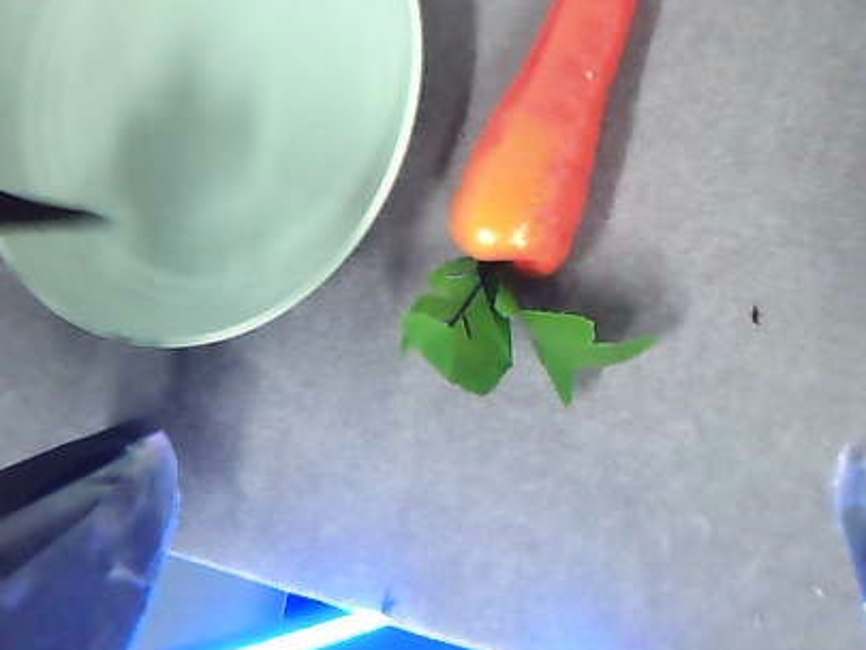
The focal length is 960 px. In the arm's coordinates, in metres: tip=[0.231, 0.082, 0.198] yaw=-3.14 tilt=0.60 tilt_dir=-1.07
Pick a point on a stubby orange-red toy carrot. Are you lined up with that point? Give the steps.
Stubby orange-red toy carrot: pixel (552, 97)
Where the gripper would land if it went straight down: (690, 451)
Error right in the image ≈ -0.037 m
Error up in the image ≈ 0.112 m
Image right, in the arm's axes = (cos(yaw), sin(yaw)) = (cos(-3.14), sin(-3.14)) = (-1.000, -0.002)
Image up, in the arm's axes = (-sin(yaw), cos(yaw)) = (0.002, -1.000)
Move = error right × image right + error up × image up = -0.037 × (-1.000, -0.002) + 0.112 × (0.002, -1.000) = (0.037, -0.112) m
New position = tip + move = (0.231, 0.082) + (0.037, -0.112) = (0.268, -0.030) m
Distance to move = √(0.037² + (-0.112)²) = 0.118 m
Lined up (within 0.02 m)? 0.118 ≥ 0.02, so no
